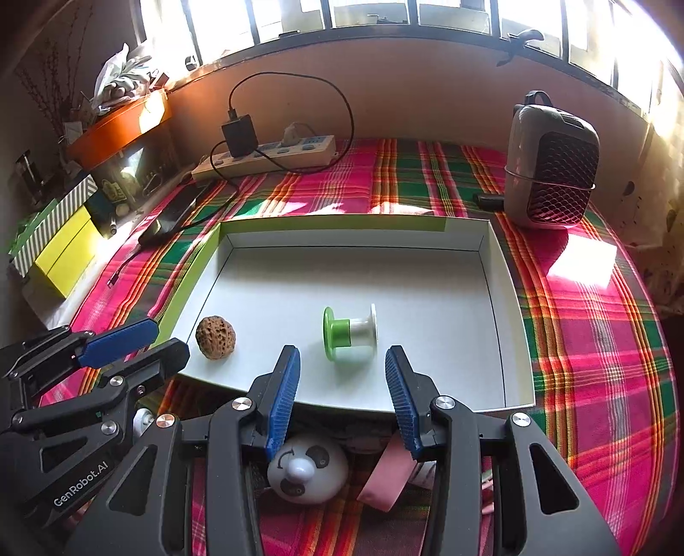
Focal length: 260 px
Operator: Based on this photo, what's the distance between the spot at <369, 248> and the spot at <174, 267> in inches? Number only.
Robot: 8.3
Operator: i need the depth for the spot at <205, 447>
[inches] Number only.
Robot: 2.5
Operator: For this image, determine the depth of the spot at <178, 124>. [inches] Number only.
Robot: 16.8
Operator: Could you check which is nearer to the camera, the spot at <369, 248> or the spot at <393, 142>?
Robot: spot at <369, 248>
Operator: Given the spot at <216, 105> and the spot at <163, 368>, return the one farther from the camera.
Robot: spot at <216, 105>
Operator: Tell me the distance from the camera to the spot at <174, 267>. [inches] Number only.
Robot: 9.9
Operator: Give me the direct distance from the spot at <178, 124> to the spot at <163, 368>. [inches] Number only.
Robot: 23.1
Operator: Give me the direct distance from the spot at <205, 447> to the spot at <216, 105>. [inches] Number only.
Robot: 22.8
